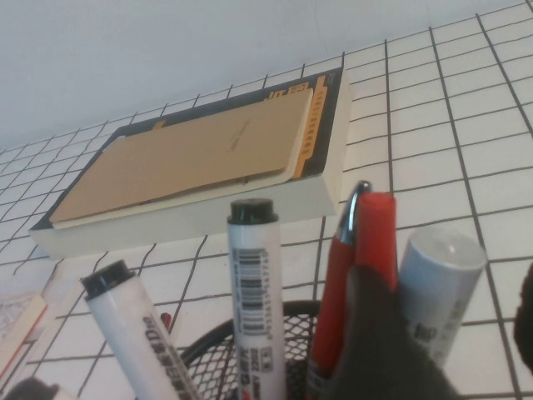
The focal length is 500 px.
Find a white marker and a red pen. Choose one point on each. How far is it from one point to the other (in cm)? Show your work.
White marker: pixel (252, 222), depth ≈ 14.1 cm
Red pen: pixel (328, 341), depth ≈ 13.9 cm
Gap in the image plane ≈ 3.9 cm
Depth gap = 14.1 − 13.9 = 0.2 cm
Distance = √(gap in the image plane² + depth gap²) = √(3.9² + 0.2²) = 3.9 cm
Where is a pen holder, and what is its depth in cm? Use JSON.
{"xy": [301, 317], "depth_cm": 16.4}
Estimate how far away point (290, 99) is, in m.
0.45
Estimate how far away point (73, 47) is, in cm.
65.9
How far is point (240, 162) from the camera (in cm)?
37.7
